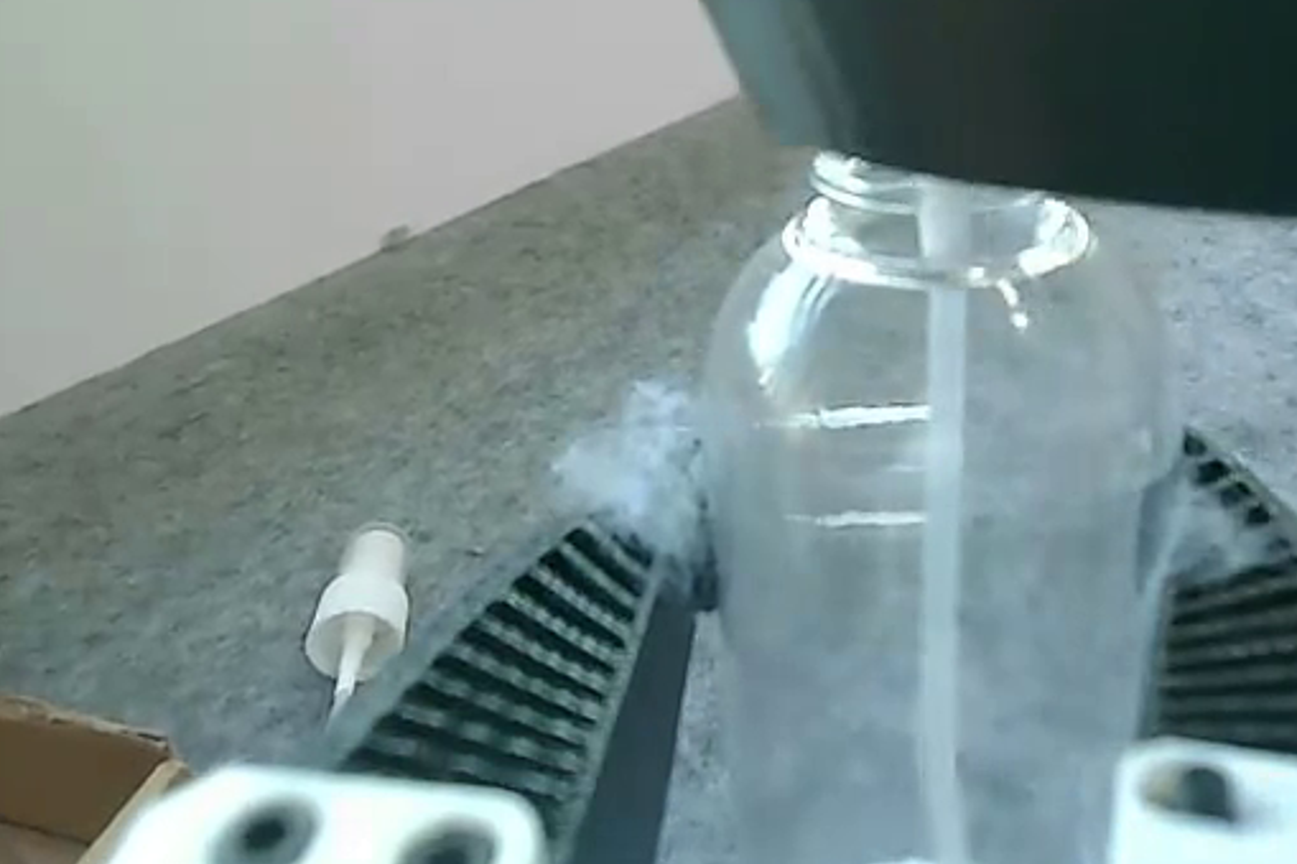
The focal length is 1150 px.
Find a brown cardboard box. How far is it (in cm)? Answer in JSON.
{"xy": [57, 778], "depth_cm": 24.7}
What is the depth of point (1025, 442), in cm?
9.7
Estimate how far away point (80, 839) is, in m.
0.256
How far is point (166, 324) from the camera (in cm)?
45.4
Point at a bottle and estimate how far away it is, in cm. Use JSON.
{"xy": [946, 414], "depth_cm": 9.6}
